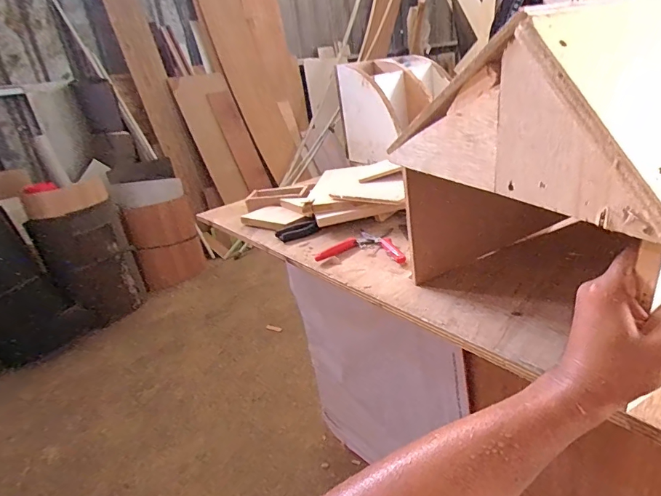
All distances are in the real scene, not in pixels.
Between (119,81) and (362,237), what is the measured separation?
1860 millimetres

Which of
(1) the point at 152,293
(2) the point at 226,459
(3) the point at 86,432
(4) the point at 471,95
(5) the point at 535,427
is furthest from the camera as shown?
(1) the point at 152,293

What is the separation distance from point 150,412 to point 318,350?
708mm

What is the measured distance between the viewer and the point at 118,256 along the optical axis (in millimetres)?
2114

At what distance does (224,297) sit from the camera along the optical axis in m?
2.043

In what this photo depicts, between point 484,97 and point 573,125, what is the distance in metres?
0.090

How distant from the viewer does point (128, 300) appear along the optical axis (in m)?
2.242

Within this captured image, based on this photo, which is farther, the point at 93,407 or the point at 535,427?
the point at 93,407

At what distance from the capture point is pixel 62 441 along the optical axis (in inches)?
55.83

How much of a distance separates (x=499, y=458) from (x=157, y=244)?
7.334 feet

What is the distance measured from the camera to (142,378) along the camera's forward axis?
1.577 metres

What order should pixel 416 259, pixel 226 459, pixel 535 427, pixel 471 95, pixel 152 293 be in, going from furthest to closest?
pixel 152 293 > pixel 226 459 > pixel 416 259 > pixel 471 95 > pixel 535 427

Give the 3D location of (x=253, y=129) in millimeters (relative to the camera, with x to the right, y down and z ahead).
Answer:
(-478, -745, 2640)

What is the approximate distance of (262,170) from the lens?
273.9 cm

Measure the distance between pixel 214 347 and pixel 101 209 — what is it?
854 millimetres

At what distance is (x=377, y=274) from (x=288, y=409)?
89.3cm

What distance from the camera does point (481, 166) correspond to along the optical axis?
1.242 ft

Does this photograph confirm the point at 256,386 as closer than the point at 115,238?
Yes

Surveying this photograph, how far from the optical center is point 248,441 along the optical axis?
1267 millimetres

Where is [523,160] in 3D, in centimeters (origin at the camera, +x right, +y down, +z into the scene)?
(16.4, -7.4, 33.7)

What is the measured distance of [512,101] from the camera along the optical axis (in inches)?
12.81

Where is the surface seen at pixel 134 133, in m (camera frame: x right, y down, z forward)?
(-0.919, -0.542, 2.025)
